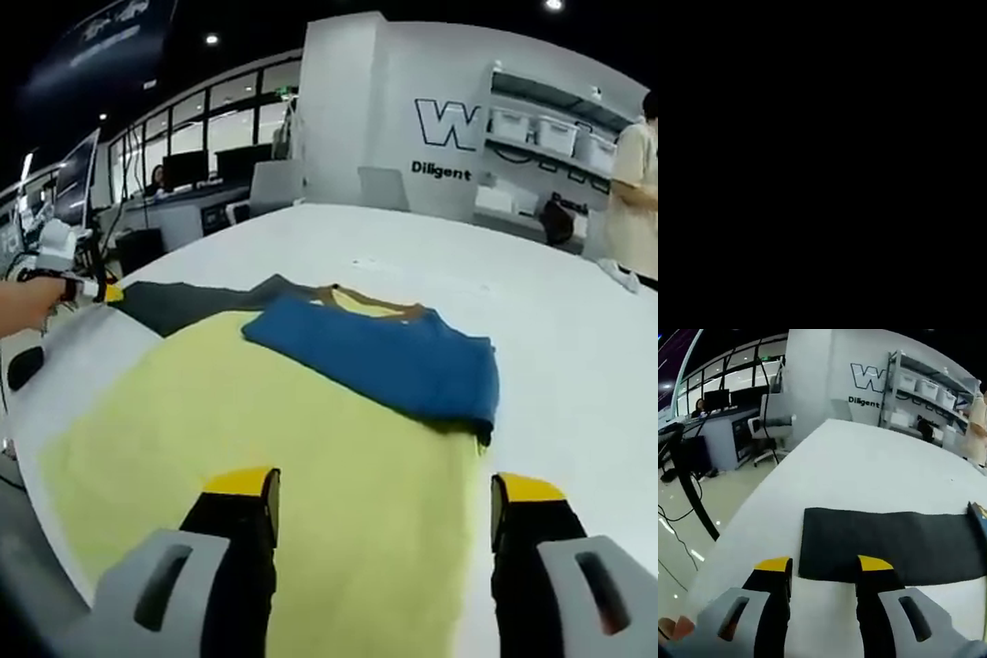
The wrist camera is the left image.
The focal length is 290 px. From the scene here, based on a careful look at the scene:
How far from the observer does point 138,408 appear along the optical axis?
0.749 ft

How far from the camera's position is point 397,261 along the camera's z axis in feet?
1.717

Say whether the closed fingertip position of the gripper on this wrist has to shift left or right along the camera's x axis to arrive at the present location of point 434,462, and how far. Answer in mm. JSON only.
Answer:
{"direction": "right", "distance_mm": 41}

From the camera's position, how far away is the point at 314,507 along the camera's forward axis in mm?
160

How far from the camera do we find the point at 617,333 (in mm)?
316

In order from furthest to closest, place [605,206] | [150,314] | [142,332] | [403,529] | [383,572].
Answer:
[605,206] → [150,314] → [142,332] → [403,529] → [383,572]

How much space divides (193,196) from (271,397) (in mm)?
2333

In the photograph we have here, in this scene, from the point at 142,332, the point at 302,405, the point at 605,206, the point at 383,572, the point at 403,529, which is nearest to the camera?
the point at 383,572

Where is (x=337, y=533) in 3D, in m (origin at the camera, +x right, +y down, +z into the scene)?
(0.001, 0.123, 0.145)

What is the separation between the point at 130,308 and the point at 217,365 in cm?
26.5

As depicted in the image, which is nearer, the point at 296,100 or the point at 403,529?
the point at 403,529

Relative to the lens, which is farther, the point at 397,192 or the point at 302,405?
the point at 397,192

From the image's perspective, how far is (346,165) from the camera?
2.213 metres

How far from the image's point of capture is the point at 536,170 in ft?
5.626

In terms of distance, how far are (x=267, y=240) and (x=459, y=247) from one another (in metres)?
0.457

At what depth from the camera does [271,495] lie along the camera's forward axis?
86mm

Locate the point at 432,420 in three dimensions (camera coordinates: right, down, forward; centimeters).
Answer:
(8.0, 7.2, 21.0)

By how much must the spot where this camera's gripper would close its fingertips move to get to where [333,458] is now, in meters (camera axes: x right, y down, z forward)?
(-0.030, 0.029, 0.069)

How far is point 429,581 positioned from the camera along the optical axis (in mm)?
111

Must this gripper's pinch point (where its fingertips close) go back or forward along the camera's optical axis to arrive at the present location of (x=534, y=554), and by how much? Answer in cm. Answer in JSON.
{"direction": "back", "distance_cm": 8.1}

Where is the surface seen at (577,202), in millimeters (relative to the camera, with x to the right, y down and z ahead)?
(2086, -1176, 1641)

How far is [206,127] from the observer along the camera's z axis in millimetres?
3243

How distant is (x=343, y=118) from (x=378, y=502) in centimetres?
266.3

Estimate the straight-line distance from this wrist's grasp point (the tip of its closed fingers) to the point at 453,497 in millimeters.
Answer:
74

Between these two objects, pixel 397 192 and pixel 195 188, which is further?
pixel 195 188

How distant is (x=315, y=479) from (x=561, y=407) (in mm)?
240
